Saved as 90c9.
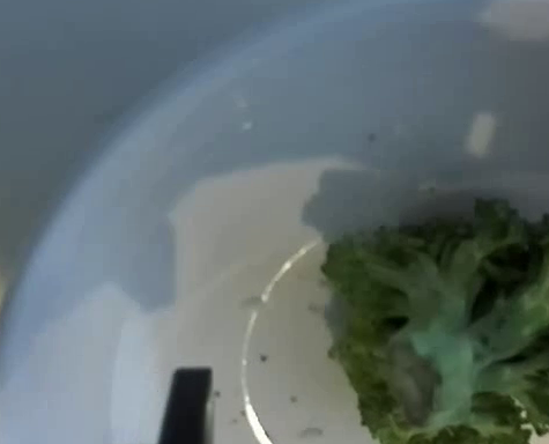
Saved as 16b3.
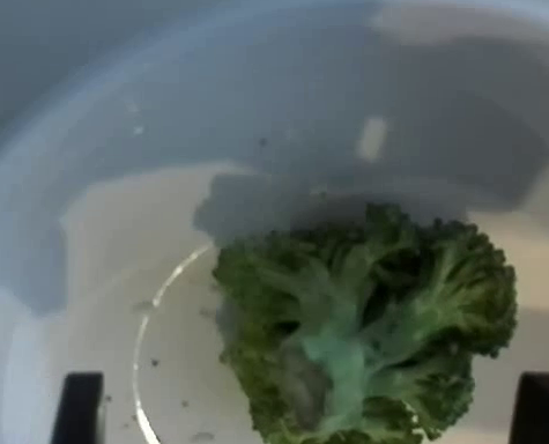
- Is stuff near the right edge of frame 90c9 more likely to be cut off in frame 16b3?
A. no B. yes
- A
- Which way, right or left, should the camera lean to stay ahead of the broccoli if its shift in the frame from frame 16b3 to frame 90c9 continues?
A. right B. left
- A
